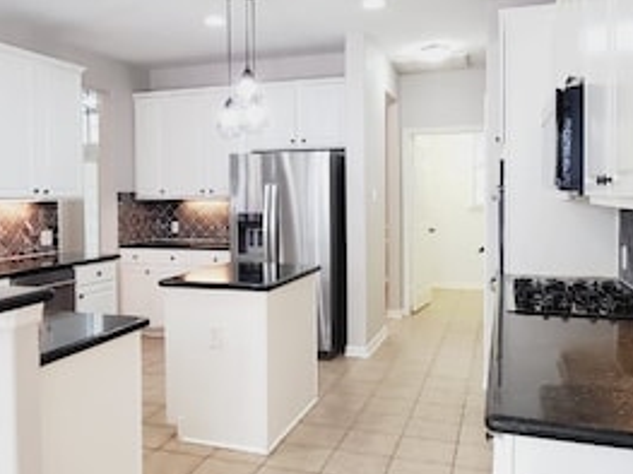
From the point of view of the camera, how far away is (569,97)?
2186 millimetres

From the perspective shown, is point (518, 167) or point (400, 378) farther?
point (400, 378)

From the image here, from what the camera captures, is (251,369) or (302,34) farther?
(302,34)

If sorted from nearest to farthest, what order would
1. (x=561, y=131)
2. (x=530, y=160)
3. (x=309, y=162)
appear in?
(x=561, y=131) → (x=530, y=160) → (x=309, y=162)

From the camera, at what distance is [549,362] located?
182cm

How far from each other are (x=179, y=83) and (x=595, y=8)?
5.14 m

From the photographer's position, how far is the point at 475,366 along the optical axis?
5.14 meters

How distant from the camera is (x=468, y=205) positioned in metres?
9.01

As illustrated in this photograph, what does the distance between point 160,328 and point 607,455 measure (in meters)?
5.29

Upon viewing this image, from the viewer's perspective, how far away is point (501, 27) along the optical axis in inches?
137

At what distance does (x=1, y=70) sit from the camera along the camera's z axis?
4.24m

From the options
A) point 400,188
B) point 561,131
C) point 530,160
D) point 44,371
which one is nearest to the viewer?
point 44,371

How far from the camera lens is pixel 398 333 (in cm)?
635

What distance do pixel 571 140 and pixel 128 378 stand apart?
1.75 m

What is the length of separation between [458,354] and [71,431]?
3.96m

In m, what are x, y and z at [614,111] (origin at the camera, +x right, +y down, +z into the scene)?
(0.71, -0.30, 1.59)

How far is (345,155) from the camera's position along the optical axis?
17.8 ft

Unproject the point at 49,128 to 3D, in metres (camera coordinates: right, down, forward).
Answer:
(-1.98, -0.80, 4.73)

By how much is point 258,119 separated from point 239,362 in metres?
1.43

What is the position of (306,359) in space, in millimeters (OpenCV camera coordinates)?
(-67, 761, 4078)

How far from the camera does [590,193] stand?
1990mm

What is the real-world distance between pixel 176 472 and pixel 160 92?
399 cm

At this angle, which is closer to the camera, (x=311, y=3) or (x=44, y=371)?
(x=44, y=371)
